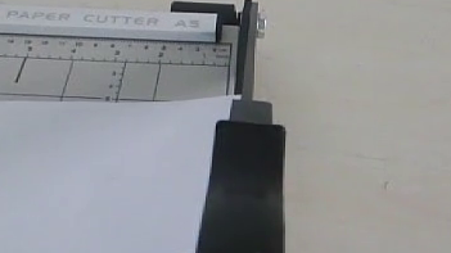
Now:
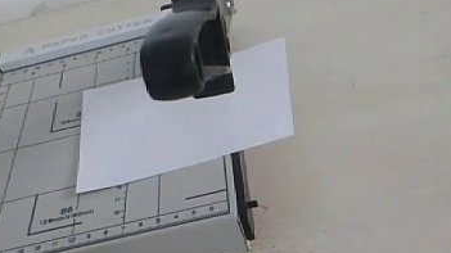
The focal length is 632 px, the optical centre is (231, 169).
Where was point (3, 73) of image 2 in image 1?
out of view
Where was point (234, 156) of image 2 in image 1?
out of view
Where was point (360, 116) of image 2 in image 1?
[386, 237]
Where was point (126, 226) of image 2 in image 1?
out of view
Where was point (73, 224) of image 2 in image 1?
out of view
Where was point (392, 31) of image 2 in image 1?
[444, 122]
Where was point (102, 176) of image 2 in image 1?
[41, 251]
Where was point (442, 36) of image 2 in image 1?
out of view
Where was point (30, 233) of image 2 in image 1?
out of view
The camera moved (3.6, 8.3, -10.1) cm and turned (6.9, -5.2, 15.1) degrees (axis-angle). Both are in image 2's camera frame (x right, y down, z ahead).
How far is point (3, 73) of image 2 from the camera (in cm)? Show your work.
Match in image 1: out of view, so can't triangulate
Depth ≈ 49.7 cm
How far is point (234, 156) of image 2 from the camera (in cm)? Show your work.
Match in image 1: out of view, so can't triangulate
Depth ≈ 36.4 cm
